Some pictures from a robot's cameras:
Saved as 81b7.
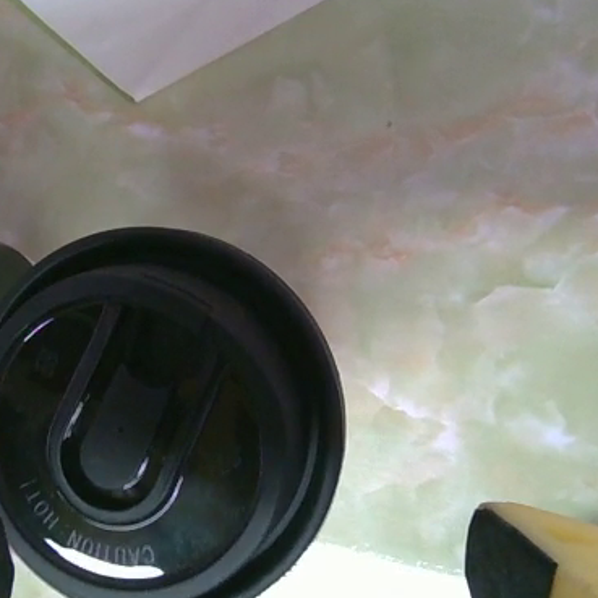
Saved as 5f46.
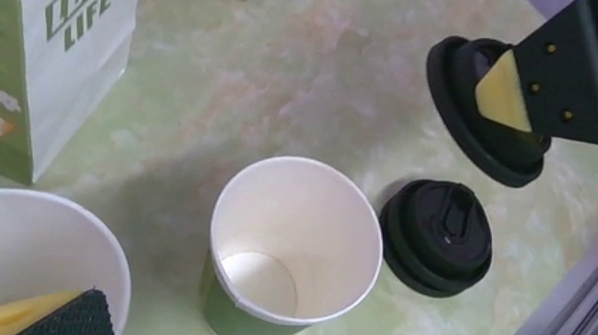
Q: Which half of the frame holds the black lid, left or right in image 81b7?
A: left
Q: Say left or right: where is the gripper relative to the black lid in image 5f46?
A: left
